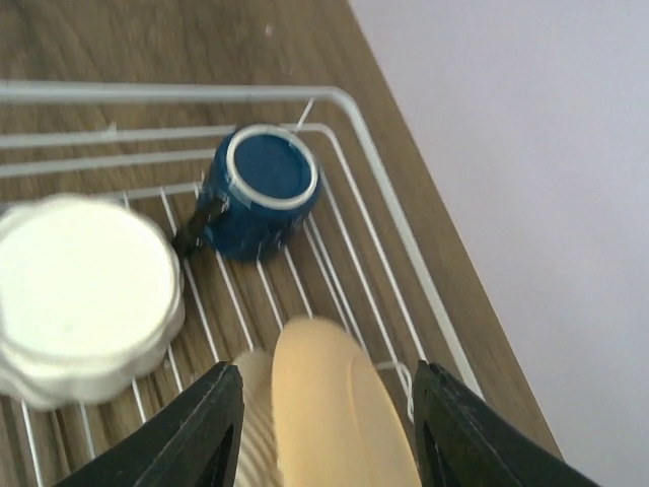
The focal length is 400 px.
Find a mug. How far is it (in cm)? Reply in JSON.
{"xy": [260, 190], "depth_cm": 27.9}
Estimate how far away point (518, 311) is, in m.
0.473
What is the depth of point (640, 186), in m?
0.349
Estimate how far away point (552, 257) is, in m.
0.427
